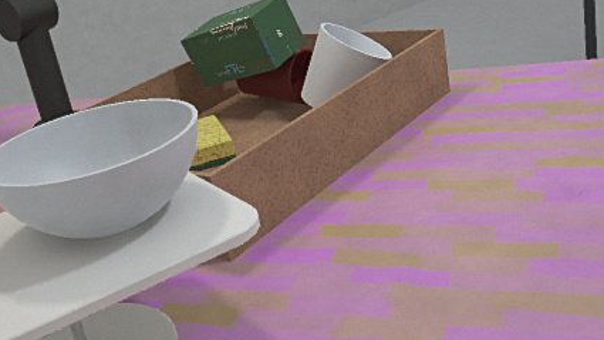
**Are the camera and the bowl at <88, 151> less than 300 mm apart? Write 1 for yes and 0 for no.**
0

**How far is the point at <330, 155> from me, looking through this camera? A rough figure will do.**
Approximately 672 mm.

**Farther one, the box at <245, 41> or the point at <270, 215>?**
The box at <245, 41>.

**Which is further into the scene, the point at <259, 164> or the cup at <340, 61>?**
The cup at <340, 61>.

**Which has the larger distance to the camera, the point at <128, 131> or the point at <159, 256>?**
The point at <128, 131>.

